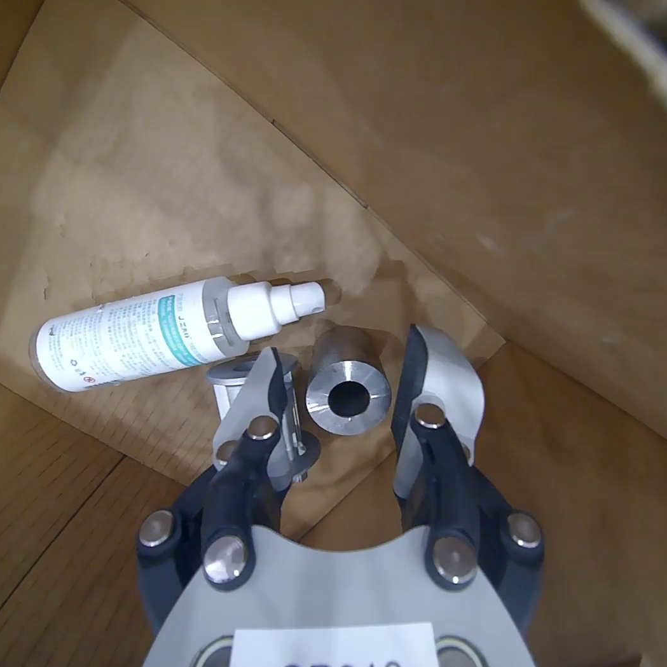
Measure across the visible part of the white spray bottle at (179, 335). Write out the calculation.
Real span ≈ 3.9 cm
Edge pixels: (169, 288), (187, 368)
Apparent span = √((187 - 169)² + (368 - 288)²) = 82 px
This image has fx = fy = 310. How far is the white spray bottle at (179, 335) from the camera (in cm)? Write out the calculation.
Distance from the camera = focal length × real span / apparent span = 310 × 3.9 / 82 = 14.7 cm
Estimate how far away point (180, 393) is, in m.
0.19
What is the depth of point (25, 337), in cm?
17.4
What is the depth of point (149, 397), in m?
0.19
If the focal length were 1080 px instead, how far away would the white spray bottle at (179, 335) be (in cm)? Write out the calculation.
Distance from the camera = focal length × real span / apparent span = 1080 × 3.9 / 82 = 51.4 cm
